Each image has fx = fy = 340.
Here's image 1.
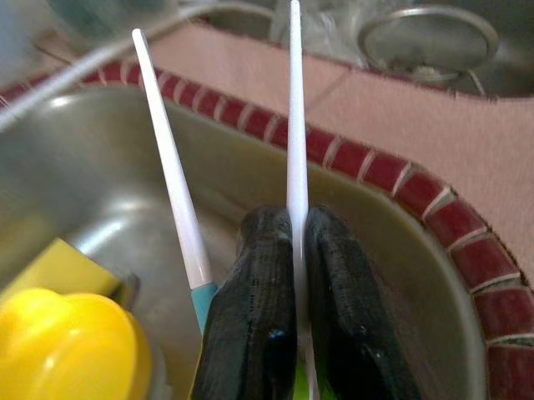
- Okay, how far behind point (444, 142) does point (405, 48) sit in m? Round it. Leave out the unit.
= 0.32
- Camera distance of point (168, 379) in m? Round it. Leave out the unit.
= 0.26
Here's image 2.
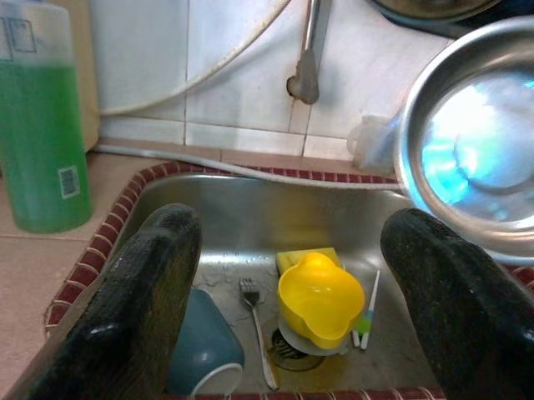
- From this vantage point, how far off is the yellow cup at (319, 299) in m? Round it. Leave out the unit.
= 0.42
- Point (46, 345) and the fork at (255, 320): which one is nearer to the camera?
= point (46, 345)
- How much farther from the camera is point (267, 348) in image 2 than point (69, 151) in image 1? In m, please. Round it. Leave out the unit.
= 0.14
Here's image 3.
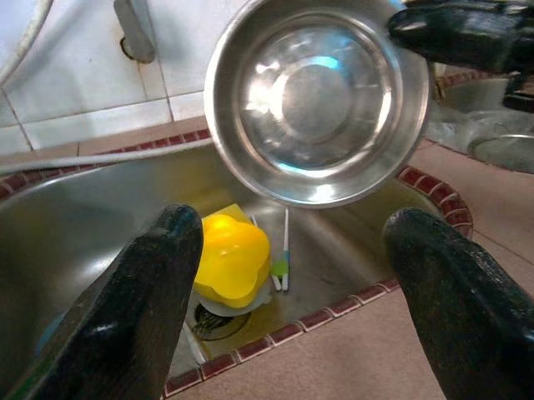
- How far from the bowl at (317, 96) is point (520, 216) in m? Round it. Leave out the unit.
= 0.19
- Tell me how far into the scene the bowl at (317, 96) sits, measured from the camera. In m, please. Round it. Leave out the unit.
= 0.23
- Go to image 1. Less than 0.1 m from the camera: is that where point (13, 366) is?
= no
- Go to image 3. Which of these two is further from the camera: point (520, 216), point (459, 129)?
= point (459, 129)
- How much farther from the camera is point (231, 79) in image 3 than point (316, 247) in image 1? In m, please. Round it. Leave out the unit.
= 0.14
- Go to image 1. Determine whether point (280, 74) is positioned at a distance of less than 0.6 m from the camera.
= yes
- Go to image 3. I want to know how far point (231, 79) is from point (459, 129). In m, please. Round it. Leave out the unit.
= 0.59
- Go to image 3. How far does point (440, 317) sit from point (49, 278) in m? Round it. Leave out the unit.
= 0.45
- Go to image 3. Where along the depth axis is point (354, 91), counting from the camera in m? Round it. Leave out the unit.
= 0.23
